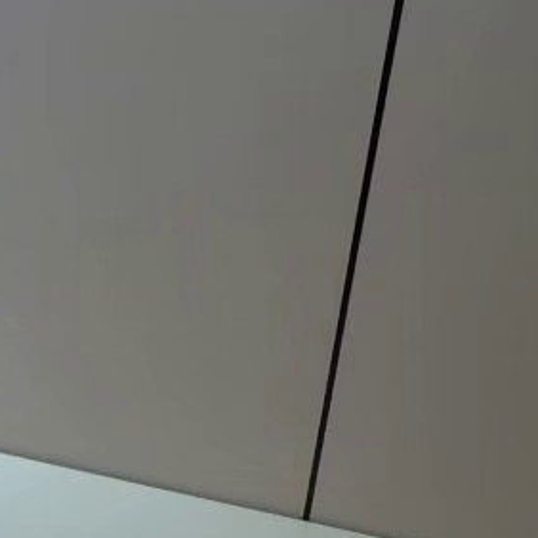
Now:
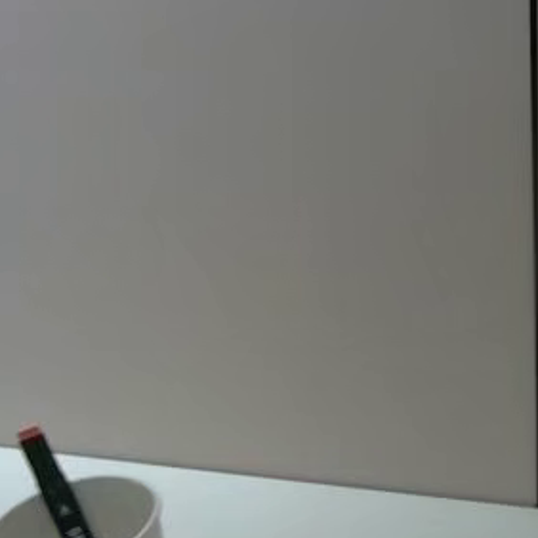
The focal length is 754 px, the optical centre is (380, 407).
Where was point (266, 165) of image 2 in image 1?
[56, 78]
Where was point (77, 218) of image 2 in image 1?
out of view
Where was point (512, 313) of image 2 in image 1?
[315, 312]
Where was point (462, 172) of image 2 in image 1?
[291, 148]
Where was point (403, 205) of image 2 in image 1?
[217, 167]
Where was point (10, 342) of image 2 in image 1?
out of view
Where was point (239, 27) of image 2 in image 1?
out of view
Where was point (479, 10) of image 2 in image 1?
out of view
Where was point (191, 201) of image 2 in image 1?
out of view
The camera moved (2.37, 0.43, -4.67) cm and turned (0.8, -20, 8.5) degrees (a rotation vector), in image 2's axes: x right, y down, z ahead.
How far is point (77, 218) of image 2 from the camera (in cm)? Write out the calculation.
Match in image 1: out of view, so can't triangulate
Depth: about 54.4 cm
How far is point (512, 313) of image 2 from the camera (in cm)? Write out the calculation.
Match in image 1: (315, 312)
Lens distortion: small
With the camera's turn undone = (315, 312) rotated by (-0.8, 20, -8.5) degrees = (569, 311)
Shift in x = 569 - 512 = 57 px
Pixels from centre = 569 - 380 = 189 px
Depth = (focal length * move right - pixels from centre * move ahead) / shift = (754 * 2.37 - 189 * (-4.67)) / 57 = (1786.98 - (-882.63)) / 57 = 2669.61 / 57 = 46.8 cm
